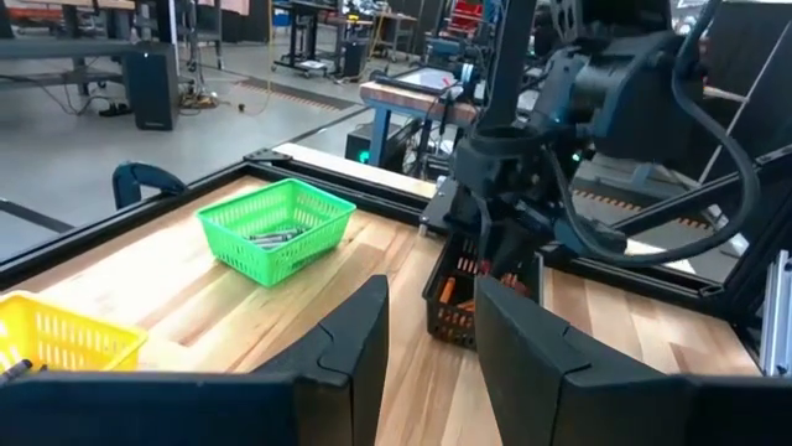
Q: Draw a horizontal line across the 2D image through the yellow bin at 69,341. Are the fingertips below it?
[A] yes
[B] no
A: [B]
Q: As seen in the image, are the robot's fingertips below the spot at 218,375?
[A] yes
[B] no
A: [B]
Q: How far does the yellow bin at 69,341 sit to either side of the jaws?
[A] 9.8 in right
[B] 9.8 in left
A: [B]
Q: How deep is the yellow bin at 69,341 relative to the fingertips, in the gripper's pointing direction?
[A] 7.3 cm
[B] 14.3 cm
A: [B]
